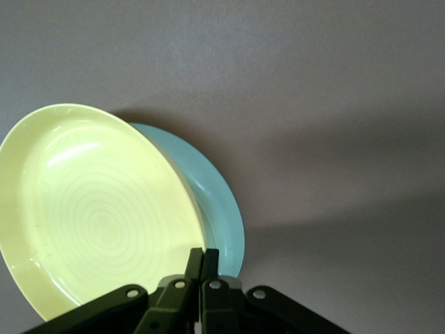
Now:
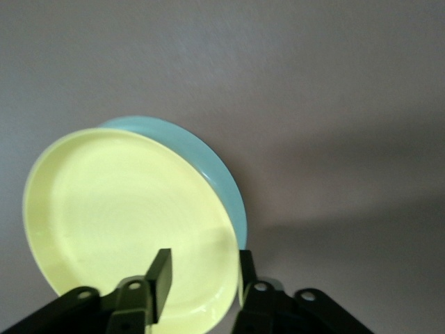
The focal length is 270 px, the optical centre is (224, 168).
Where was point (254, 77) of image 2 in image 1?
[251, 83]
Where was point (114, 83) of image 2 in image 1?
[103, 86]
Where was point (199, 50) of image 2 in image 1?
[193, 53]
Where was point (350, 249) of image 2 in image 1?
[348, 259]
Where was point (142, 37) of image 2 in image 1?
[133, 37]
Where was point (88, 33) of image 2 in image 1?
[74, 32]
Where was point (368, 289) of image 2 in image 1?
[366, 299]
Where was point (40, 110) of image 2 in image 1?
[24, 113]
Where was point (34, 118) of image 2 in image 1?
hidden
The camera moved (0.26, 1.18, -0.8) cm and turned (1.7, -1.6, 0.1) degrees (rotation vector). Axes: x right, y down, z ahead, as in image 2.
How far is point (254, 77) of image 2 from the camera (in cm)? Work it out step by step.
In image 1: (251, 83)
Lens distortion: small
Without the rotation = (251, 83) rotated by (-1.7, 1.6, -0.1) degrees = (258, 91)
Parallax in y = 91 - 77 = 14 px
Pixels from centre = 91 - 168 = -77 px
Depth = (focal length * move down - pixels from centre * move ahead) / parallax = (270 * 1.18 - (-77) * (-0.8)) / 14 = (318.6 - 61.6) / 14 = 257 / 14 = 18.4 cm
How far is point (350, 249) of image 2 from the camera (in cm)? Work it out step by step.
In image 1: (348, 259)
Lens distortion: small
Without the rotation = (348, 259) rotated by (-1.7, 1.6, -0.1) degrees = (359, 269)
Parallax in y = 269 - 249 = 20 px
Pixels from centre = 269 - 168 = 101 px
Depth = (focal length * move down - pixels from centre * move ahead) / parallax = (270 * 1.18 - 101 * (-0.8)) / 20 = (318.6 - (-80.8)) / 20 = 399.4 / 20 = 20.0 cm
